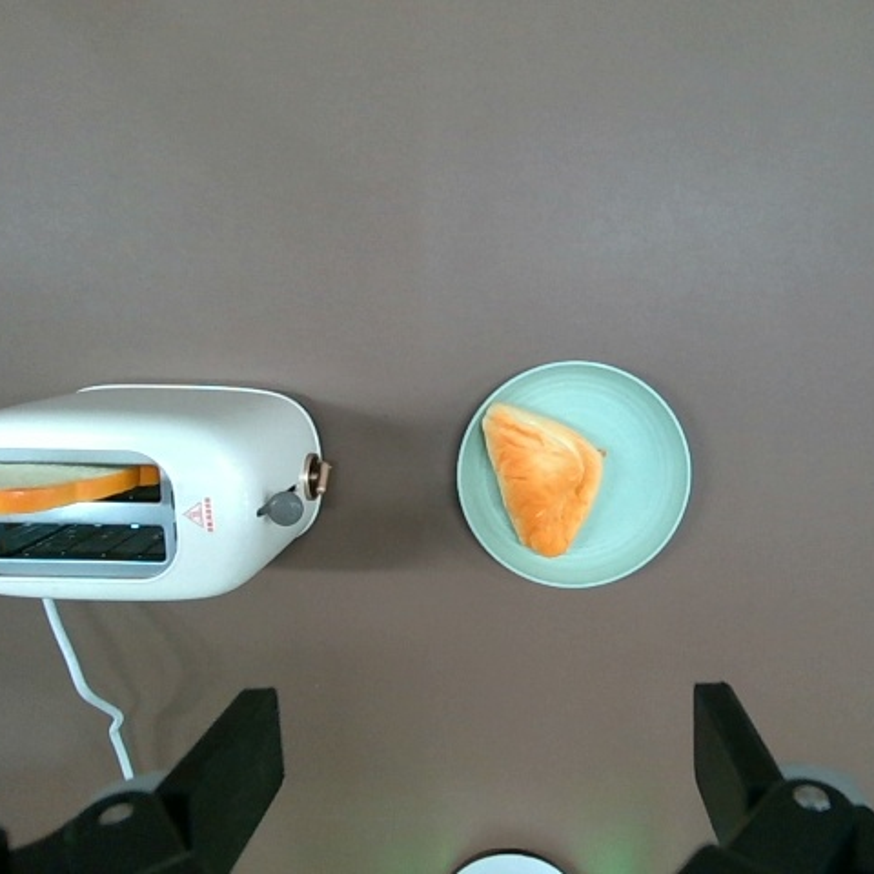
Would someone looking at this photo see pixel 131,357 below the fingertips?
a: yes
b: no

b

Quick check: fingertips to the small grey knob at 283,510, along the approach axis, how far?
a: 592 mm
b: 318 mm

b

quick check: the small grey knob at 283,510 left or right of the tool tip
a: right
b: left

b

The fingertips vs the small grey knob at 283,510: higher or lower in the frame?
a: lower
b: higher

a

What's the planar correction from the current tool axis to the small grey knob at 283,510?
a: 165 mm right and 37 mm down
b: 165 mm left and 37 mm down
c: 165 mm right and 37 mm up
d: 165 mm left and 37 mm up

b

